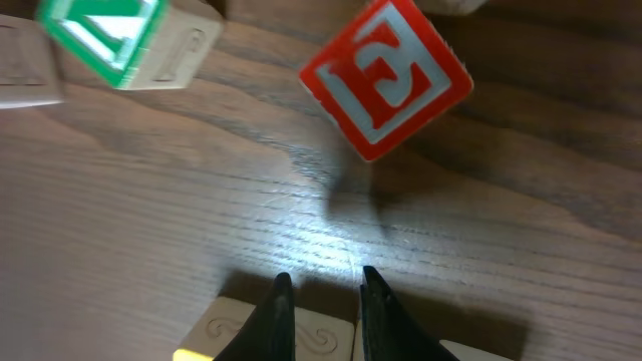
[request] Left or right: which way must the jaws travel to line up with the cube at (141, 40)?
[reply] left
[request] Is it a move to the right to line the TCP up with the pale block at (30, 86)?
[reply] No
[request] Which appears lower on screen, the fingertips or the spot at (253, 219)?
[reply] The fingertips
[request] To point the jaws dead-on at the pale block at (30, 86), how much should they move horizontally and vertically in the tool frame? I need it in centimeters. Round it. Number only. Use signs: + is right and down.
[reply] (-10, -5)
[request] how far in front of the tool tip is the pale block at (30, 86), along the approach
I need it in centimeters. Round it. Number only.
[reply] 5
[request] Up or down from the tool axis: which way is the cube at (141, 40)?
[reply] up
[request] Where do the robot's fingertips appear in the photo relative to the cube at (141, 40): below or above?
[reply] Below
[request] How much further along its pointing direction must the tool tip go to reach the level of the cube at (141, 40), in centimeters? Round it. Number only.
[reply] 2
